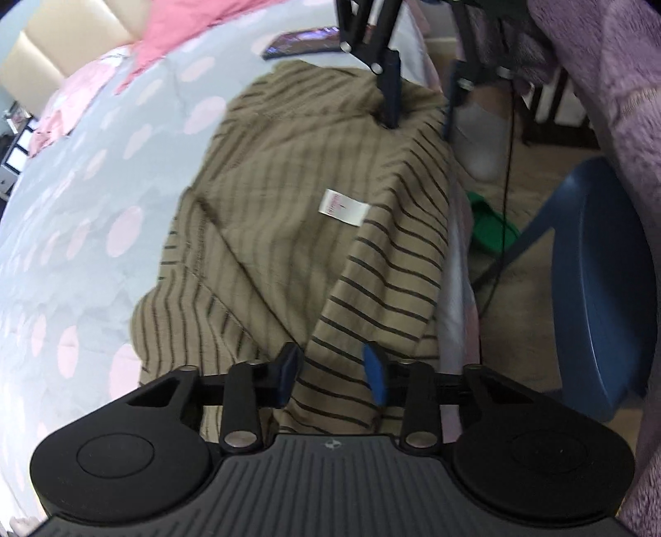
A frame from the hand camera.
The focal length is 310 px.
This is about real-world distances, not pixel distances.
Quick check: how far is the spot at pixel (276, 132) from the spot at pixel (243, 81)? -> That's roughly 7.0 inches.
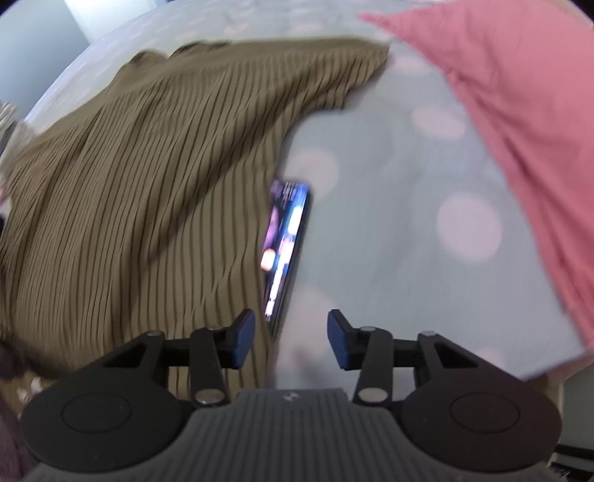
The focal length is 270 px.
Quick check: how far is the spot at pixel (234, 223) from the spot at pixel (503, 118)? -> That's roughly 13.5 inches.
